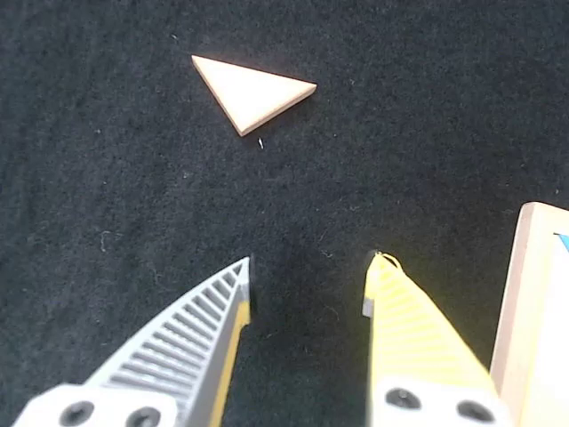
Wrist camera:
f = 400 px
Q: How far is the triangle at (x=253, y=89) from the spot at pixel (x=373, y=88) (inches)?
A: 2.0in
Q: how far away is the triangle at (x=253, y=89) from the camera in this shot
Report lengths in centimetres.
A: 15.5cm
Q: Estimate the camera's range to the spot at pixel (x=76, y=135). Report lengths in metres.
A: 0.158m
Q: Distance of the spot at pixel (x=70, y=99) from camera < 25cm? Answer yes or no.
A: Yes
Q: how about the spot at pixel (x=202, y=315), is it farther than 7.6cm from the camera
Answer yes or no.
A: Yes
